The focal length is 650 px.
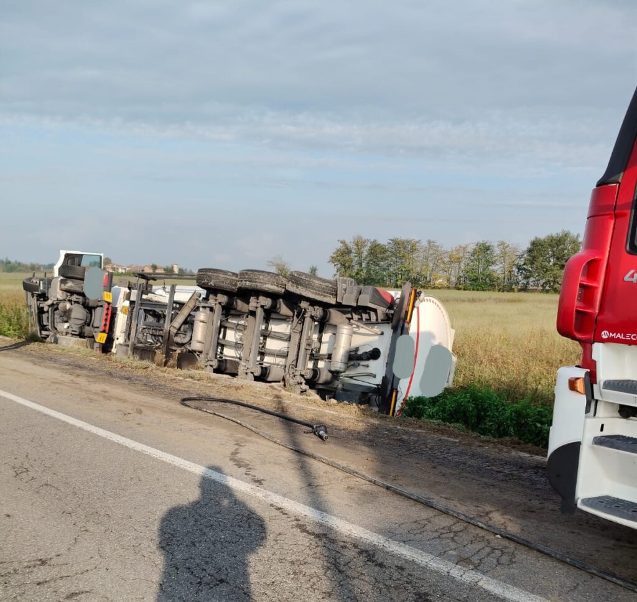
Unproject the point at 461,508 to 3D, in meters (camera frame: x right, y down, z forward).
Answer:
(1.07, 1.55, 4.82)

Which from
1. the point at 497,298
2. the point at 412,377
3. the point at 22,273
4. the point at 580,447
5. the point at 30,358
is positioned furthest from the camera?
the point at 22,273

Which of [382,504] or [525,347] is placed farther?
[525,347]

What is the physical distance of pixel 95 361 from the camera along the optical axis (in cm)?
1320

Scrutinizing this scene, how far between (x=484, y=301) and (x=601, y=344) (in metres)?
19.5

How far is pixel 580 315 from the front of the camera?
3963 mm

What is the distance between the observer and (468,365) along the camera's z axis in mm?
12008

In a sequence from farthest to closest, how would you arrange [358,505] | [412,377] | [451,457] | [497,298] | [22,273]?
1. [22,273]
2. [497,298]
3. [412,377]
4. [451,457]
5. [358,505]

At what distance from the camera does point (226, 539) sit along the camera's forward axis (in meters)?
4.01

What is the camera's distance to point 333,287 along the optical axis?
9719 millimetres

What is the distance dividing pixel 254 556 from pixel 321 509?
3.06 feet

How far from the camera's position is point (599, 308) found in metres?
3.91

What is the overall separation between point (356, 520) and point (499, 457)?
2.70 metres

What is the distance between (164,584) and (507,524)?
2402mm

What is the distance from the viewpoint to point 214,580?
347 centimetres

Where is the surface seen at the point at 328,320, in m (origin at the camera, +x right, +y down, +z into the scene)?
(0.15, 0.31, 10.09)

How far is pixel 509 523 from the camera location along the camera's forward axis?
14.9 feet

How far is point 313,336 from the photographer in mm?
10234

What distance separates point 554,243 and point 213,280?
15432 millimetres

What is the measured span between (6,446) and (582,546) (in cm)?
502

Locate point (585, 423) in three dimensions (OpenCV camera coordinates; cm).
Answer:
(156, 72, 378)

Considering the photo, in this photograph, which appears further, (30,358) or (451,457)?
(30,358)

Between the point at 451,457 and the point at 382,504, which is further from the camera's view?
the point at 451,457
